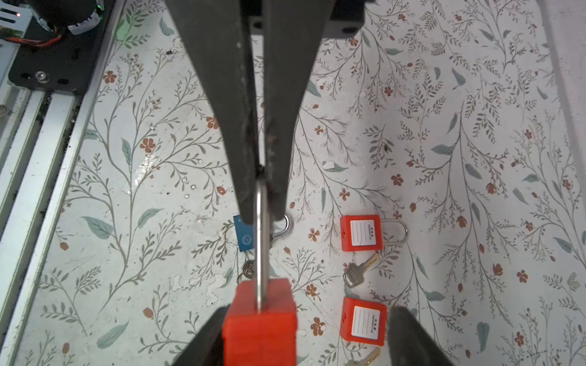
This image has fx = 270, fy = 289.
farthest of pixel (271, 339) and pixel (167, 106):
pixel (167, 106)
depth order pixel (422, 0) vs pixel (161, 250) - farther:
pixel (422, 0)
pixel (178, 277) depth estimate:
30 cm
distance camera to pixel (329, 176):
34 cm
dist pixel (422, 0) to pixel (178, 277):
54 cm
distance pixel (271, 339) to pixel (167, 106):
32 cm
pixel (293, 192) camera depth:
33 cm
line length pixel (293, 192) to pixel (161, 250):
15 cm
